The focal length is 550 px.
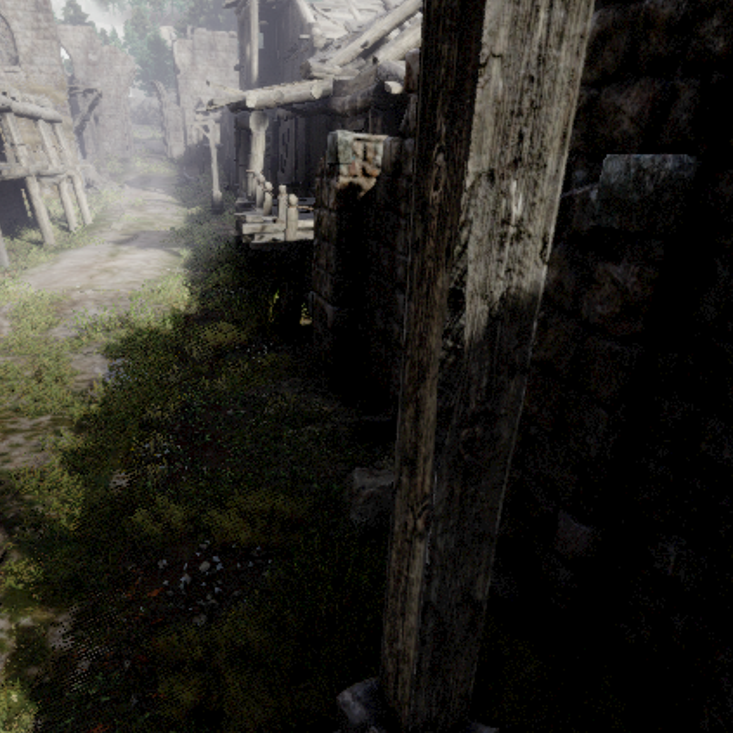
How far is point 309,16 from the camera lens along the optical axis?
28.7 metres

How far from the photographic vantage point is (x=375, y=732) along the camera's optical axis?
2184mm

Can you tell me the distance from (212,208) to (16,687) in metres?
32.8

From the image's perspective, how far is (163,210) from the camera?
33.0 m

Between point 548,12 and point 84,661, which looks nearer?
point 548,12

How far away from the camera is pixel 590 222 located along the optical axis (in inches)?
141

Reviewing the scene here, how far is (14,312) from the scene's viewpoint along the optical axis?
467 inches

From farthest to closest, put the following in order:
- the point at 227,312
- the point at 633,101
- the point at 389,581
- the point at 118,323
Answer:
the point at 227,312, the point at 118,323, the point at 633,101, the point at 389,581

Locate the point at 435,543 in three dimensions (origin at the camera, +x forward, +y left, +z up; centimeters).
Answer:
(176, -22, -59)

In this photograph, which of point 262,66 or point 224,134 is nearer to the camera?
point 262,66

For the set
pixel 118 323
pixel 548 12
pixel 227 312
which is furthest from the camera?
pixel 227 312

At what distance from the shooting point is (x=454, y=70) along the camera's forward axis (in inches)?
55.6

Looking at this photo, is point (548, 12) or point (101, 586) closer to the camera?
point (548, 12)

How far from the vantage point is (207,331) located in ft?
34.9

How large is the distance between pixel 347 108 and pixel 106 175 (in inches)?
1372

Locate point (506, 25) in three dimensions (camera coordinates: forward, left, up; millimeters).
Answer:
(1321, -300, 727)

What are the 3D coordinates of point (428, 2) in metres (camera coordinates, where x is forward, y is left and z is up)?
(1.49, -0.15, 0.87)

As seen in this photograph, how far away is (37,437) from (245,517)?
3312 millimetres

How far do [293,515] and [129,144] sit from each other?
6195 cm

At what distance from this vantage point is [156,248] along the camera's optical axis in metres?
20.9

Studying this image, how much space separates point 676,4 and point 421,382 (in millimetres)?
2890

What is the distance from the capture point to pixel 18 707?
10.8ft

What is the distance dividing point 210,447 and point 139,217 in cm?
2694
